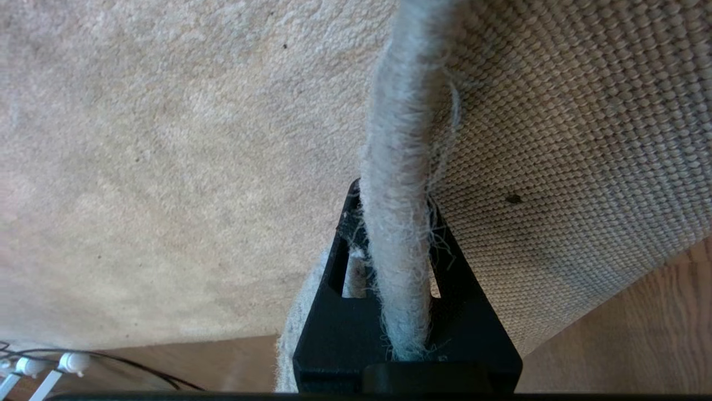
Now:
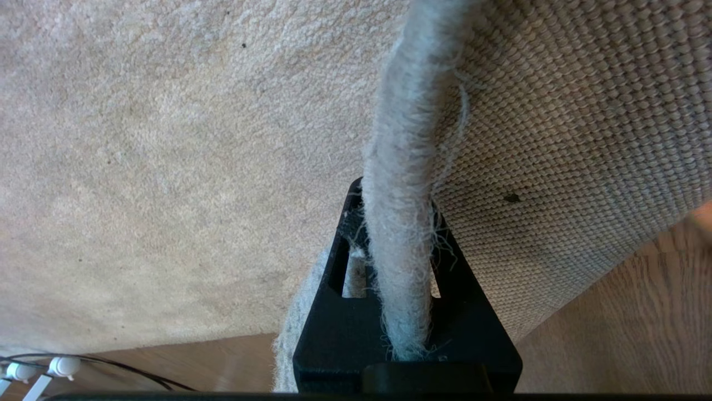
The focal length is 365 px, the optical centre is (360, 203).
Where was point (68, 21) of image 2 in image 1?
[109, 19]
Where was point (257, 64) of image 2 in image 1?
[296, 65]
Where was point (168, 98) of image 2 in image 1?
[203, 98]
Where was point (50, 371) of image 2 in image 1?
[60, 366]
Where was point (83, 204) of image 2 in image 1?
[107, 201]
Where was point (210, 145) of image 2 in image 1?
[241, 144]
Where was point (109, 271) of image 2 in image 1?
[128, 269]
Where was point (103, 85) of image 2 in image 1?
[138, 83]
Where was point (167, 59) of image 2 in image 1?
[206, 59]
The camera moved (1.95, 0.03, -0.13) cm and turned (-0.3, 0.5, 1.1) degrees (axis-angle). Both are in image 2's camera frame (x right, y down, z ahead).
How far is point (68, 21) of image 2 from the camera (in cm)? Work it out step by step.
Match in image 1: (109, 19)
Lens distortion: small
Corrected for the turn = (109, 19) rotated by (0.3, -0.5, -1.1) degrees = (100, 20)
Disparity in x = 100 − 68 = 32 px
Pixels from centre = 100 − 360 = -260 px
Depth = (focal length × move right − pixels from centre × move ahead) ÷ disparity = (365 × 1.95 − (-260) × (-0.13)) ÷ 32 = (711.75 − 33.8) ÷ 32 = 677.95 ÷ 32 = 21.2 cm
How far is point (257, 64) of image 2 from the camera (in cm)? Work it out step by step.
Match in image 1: (296, 65)
Lens distortion: small
Corrected for the turn = (296, 65) rotated by (0.3, -0.5, -1.1) degrees = (290, 64)
Disparity in x = 290 − 257 = 33 px
Pixels from centre = 290 − 360 = -70 px
Depth = (focal length × move right − pixels from centre × move ahead) ÷ disparity = (365 × 1.95 − (-70) × (-0.13)) ÷ 33 = (711.75 − 9.1) ÷ 33 = 702.65 ÷ 33 = 21.3 cm
